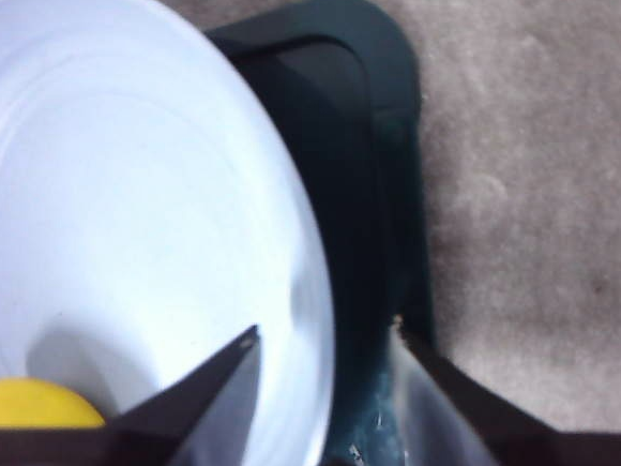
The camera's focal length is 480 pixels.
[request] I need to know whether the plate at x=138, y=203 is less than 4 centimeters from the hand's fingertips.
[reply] no
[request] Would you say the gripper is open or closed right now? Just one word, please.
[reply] Open
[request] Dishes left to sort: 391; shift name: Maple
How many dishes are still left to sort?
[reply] There are 391 dishes left to sort.
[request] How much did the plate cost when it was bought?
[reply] Can't tell from the photo
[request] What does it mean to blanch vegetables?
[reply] Boil briefly, then cool in ice water
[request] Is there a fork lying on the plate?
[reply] No, there's no fork visible on the plate.
